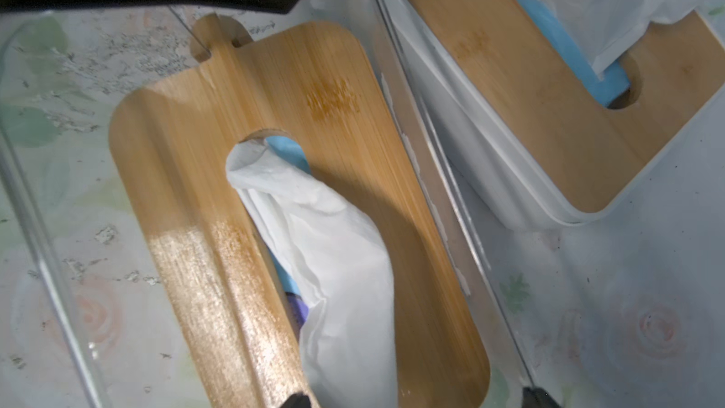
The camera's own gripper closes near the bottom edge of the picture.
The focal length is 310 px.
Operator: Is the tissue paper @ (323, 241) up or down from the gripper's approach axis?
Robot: up
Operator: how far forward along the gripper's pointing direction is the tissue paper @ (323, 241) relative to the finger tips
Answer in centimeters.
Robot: 3.8
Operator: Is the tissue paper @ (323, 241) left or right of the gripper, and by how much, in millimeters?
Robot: 33 to the left
